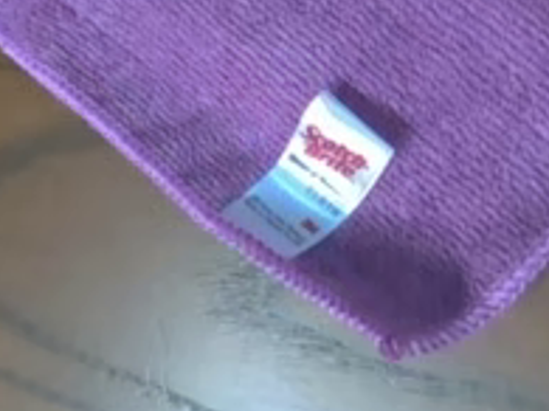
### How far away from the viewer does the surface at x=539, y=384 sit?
It's 197 mm away.

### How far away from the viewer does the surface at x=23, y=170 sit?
It's 239 mm away.

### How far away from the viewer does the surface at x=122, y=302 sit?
It's 231 mm away.

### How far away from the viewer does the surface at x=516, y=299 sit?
It's 198 mm away.

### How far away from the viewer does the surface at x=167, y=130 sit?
It's 221 mm away.

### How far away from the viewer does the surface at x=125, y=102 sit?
It's 224 mm away.

